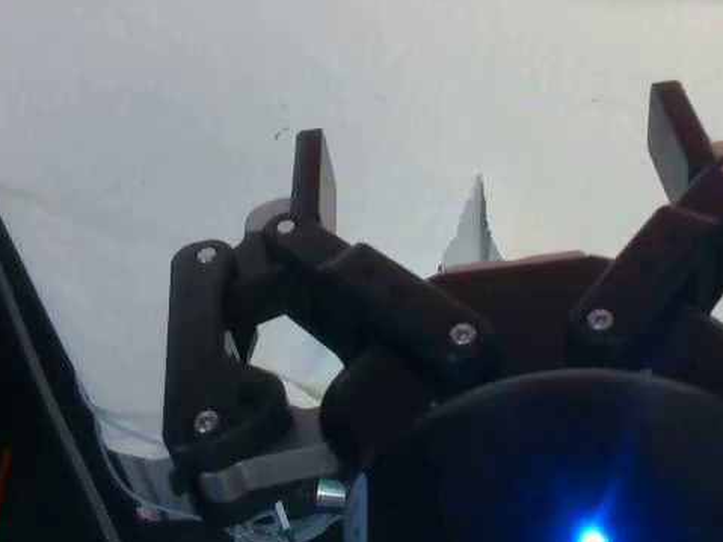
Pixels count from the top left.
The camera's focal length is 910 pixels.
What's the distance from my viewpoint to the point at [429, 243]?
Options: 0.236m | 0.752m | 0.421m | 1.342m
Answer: 0.752m
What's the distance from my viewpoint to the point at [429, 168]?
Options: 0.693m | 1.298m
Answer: 0.693m
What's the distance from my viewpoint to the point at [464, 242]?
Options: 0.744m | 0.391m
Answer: 0.744m
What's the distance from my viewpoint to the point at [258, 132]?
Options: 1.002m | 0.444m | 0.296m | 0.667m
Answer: 0.667m
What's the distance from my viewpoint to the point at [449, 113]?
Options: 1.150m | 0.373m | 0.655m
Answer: 0.655m
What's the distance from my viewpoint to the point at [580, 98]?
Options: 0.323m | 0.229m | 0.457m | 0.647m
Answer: 0.647m
